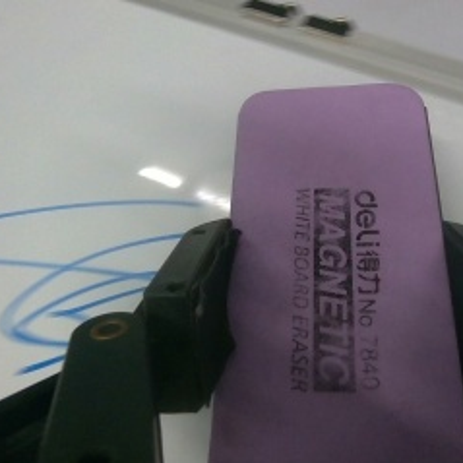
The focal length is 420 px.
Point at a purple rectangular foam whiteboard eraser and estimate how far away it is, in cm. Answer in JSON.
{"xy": [339, 392], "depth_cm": 7.9}
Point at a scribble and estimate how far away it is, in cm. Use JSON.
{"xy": [20, 314], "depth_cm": 12.3}
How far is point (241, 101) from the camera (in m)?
0.151
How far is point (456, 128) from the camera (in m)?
0.144
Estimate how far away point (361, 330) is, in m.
0.082
